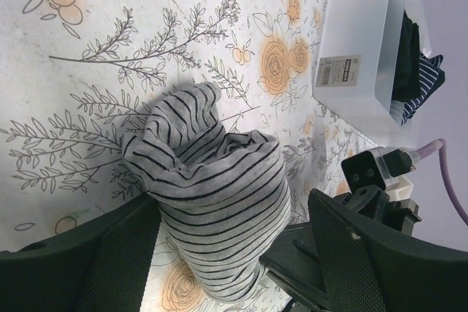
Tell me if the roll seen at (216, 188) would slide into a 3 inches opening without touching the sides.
yes

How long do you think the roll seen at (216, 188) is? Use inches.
4 inches

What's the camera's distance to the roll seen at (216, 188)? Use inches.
5 inches

